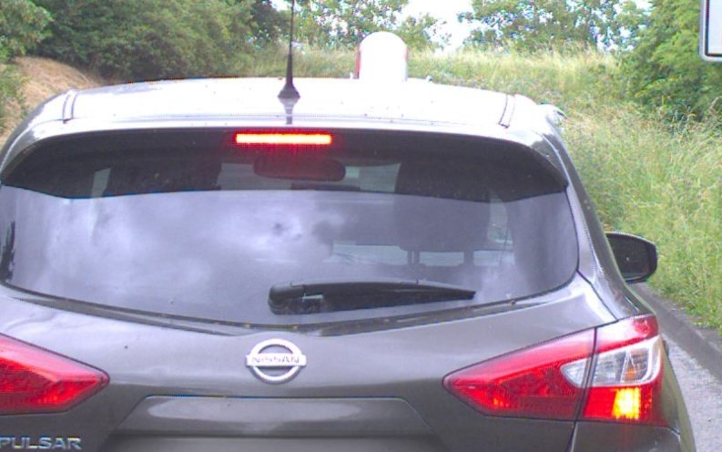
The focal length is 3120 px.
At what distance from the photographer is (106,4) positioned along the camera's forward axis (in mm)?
71302

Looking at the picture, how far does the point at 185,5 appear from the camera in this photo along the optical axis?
7270 cm

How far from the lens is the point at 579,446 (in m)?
6.10

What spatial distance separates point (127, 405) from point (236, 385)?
0.70 ft

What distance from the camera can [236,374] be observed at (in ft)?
20.0

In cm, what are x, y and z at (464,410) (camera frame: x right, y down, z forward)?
(20, 35, 603)

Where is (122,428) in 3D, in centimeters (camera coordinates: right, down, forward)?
(-46, 39, 606)

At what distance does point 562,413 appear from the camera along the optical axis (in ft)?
20.3

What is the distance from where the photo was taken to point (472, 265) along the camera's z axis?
20.4 ft

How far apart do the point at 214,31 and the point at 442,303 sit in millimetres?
66582

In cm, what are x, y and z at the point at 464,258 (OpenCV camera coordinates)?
(21, 6, 627)

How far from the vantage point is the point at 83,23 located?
234 feet

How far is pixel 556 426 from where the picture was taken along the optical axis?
20.2ft

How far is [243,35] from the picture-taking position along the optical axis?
248 feet
